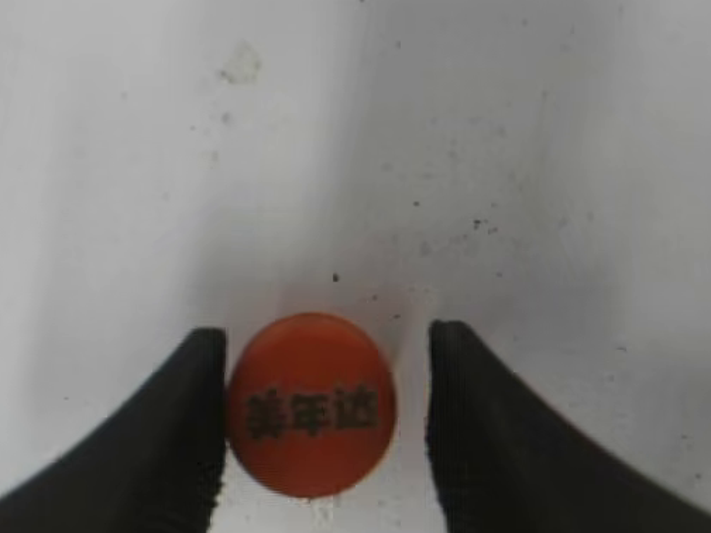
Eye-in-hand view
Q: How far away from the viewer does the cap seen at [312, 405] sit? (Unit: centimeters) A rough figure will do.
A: 11 cm.
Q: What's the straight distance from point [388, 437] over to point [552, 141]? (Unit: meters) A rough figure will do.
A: 0.07 m.
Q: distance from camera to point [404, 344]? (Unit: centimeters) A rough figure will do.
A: 14 cm.
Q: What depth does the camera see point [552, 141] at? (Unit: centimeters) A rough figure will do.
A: 14 cm.
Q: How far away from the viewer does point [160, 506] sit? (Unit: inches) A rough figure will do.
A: 3 in.
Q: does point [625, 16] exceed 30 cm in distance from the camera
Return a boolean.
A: False
